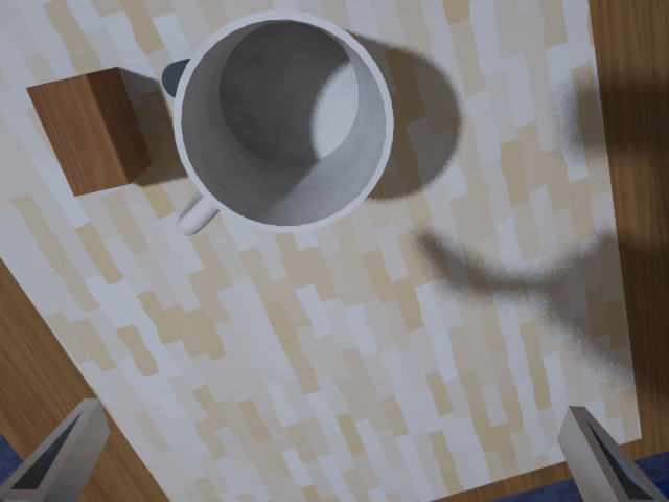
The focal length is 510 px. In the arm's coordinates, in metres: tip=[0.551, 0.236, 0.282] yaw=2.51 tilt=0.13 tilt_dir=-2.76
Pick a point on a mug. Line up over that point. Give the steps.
Mug: pixel (280, 123)
Going straight down, the gripper lands at: (311, 166)
Gap right in the picture ~ -0.018 m
Gap up in the picture ~ 0.026 m
Picture right, in the arm's axes = (cos(yaw), sin(yaw)) = (cos(2.51), sin(2.51)) = (-0.807, 0.590)
Picture up, in the arm's axes = (-sin(yaw), cos(yaw)) = (-0.590, -0.807)
Move = gap right * picture right + gap up * picture up = -0.018 * (-0.807, 0.590) + 0.026 * (-0.590, -0.807) = (-0.001, -0.032) m
Goal = tip + move = (0.551, 0.236) + (-0.001, -0.032) = (0.550, 0.204) m
Length of the move = sqrt((-0.001)**2 + (-0.032)**2) = 0.032 m
Lined up before moving (within 0.02 m)? 0.032 >= 0.02, so no
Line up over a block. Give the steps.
Block: pixel (92, 130)
Going straight down, the gripper lands at: (311, 166)
Gap right in the picture ~ -0.110 m
Gap up in the picture ~ 0.030 m
Picture right, in the arm's axes = (cos(yaw), sin(yaw)) = (cos(2.51), sin(2.51)) = (-0.807, 0.590)
Picture up, in the arm's axes = (-sin(yaw), cos(yaw)) = (-0.590, -0.807)
Move = gap right * picture right + gap up * picture up = -0.110 * (-0.807, 0.590) + 0.030 * (-0.590, -0.807) = (0.071, -0.089) m
Goal = tip + move = (0.551, 0.236) + (0.071, -0.089) = (0.622, 0.147) m
Length of the move = sqrt(0.071**2 + (-0.089)**2) = 0.114 m
Lined up before moving (within 0.02 m)? 0.114 >= 0.02, so no
